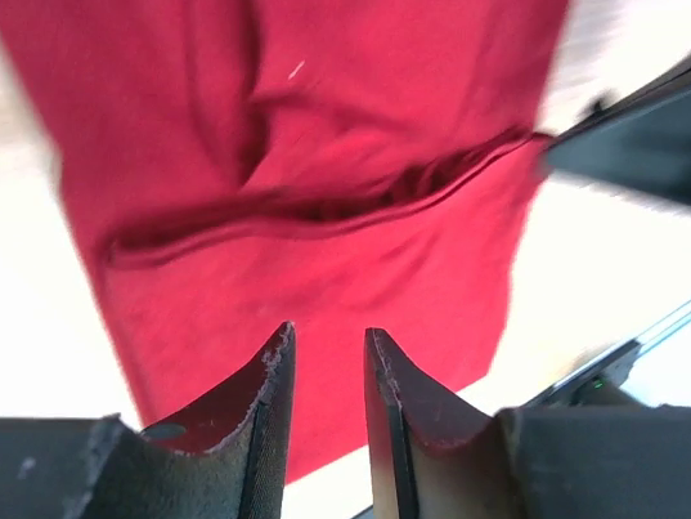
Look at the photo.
What's the camera's distance to the spot at (x=247, y=164)?
1) 12.5 centimeters
2) 53.8 centimeters
3) 33.0 centimeters
4) 20.3 centimeters
-> 4) 20.3 centimeters
How far does the spot at (x=430, y=353) lie from the point of view of this shot?
1) 19.2 centimeters
2) 58.4 centimeters
3) 11.0 centimeters
4) 33.4 centimeters
-> 4) 33.4 centimeters
Kindly provide the distance between the spot at (x=525, y=77) and the spot at (x=247, y=164).
1) 8.0 centimeters
2) 16.6 centimeters
-> 2) 16.6 centimeters
If I'm looking through this camera, how far away is the spot at (x=237, y=238)?
1) 8.0 centimeters
2) 13.0 centimeters
3) 20.9 centimeters
-> 3) 20.9 centimeters
How far does the spot at (x=483, y=213) sit from the spot at (x=430, y=353)?
1) 10.0 centimeters
2) 61.9 centimeters
3) 18.3 centimeters
4) 33.7 centimeters
-> 1) 10.0 centimeters
Between the spot at (x=483, y=213) and the spot at (x=299, y=188), which is at greater depth?
1) the spot at (x=483, y=213)
2) the spot at (x=299, y=188)
-> 1) the spot at (x=483, y=213)
Depth to the spot at (x=198, y=223), please.
1) 56.4 centimeters
2) 12.2 centimeters
3) 20.3 centimeters
4) 33.9 centimeters
-> 3) 20.3 centimeters
If you measured straight from the spot at (x=299, y=188) to the spot at (x=237, y=238) with a ruler, what would you get?
1) 9.8 centimeters
2) 3.5 centimeters
3) 5.8 centimeters
-> 2) 3.5 centimeters
